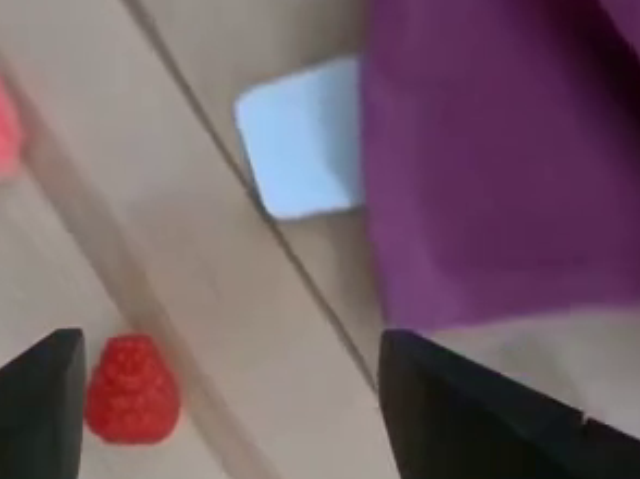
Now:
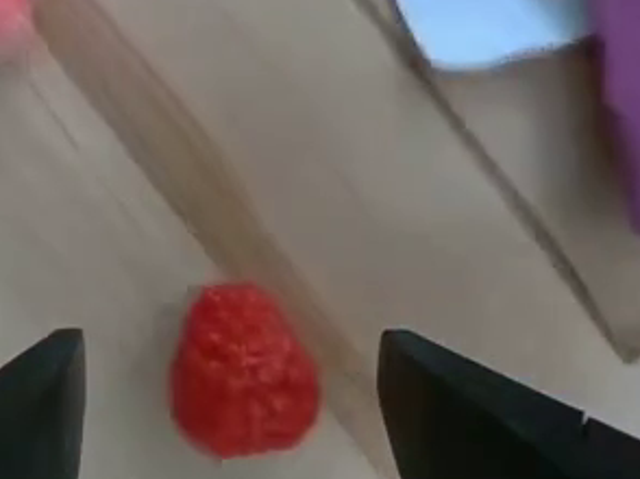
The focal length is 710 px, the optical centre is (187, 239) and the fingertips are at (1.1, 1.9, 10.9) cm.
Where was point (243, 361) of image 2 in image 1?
[131, 385]
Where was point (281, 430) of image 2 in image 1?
[151, 431]
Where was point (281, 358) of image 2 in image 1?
[156, 384]
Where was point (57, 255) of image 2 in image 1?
[25, 304]
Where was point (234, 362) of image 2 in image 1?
[125, 385]
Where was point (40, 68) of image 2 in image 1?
[22, 185]
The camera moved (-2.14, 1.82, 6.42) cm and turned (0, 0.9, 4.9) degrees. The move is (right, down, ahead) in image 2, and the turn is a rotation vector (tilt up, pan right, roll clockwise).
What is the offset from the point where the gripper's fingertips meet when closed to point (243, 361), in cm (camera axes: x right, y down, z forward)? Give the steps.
Match in image 1: (131, 385)
Lens distortion: small
Corrected for the turn = (131, 385) rotated by (0, -0.9, -4.9) degrees = (132, 390)
Shift in x = 132 − 243 = -111 px
Pixels from centre = 132 − 187 = -55 px
Depth = (focal length × move right − pixels from centre × move ahead) / shift = (710 × (-2.14) − (-55) × 6.42) / (-111) = (-1519.4 − (-353.1)) / (-111) = -1166.3 / (-111) = 10.5 cm
Right of the camera = (x − centre x) × depth / focal length = (243 − 187) × 10.5 / 710 = 0.8 cm
Down from the camera = (y − centre y) × depth / focal length = (361 − 239) × 10.5 / 710 = 1.8 cm
From the fingertips = (right, down, depth) − fingertips = (0.8, 1.8, 10.5) − (1.1, 1.9, 10.9) = (-0.3, -0.1, -0.4) cm
Between the fingers? yes
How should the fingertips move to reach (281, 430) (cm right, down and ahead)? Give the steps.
Match in image 1: (151, 431)
Lens distortion: small
Corrected for the turn = (151, 431) rotated by (0, -0.9, -4.9) degrees = (156, 434)
Shift in x = 156 − 281 = -125 px
Pixels from centre = 156 − 187 = -31 px
Depth = (focal length × move right − pixels from centre × move ahead) / shift = (710 × (-2.14) − (-31) × 6.42) / (-125) = (-1519.4 − (-199.02)) / (-125) = -1320.38 / (-125) = 10.6 cm
Right of the camera = (x − centre x) × depth / focal length = (281 − 187) × 10.6 / 710 = 1.4 cm
Down from the camera = (y − centre y) × depth / focal length = (430 − 239) × 10.6 / 710 = 2.9 cm
From the fingertips = (right, down, depth) − fingertips = (1.4, 2.9, 10.6) − (1.1, 1.9, 10.9) = (0.3, 1.0, -0.3) cm
Between the fingers? yes
